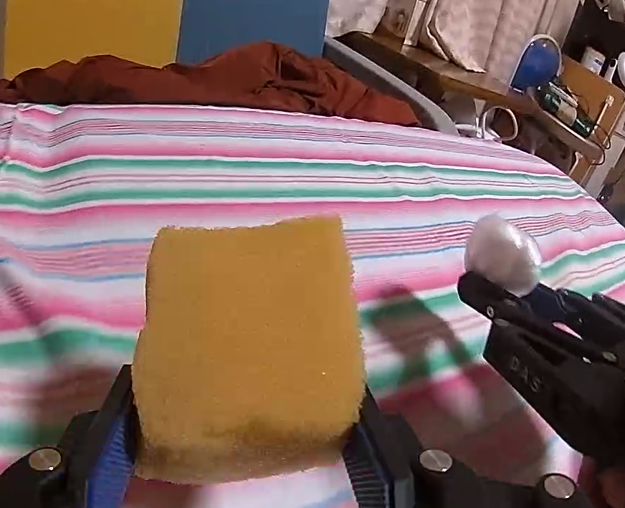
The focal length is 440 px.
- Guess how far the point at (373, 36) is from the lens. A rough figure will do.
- Maybe 47 inches.
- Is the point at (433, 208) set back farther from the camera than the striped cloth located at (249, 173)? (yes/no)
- Yes.
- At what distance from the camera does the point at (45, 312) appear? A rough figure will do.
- Around 7 inches.
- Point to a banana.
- The camera can't see the banana from here.
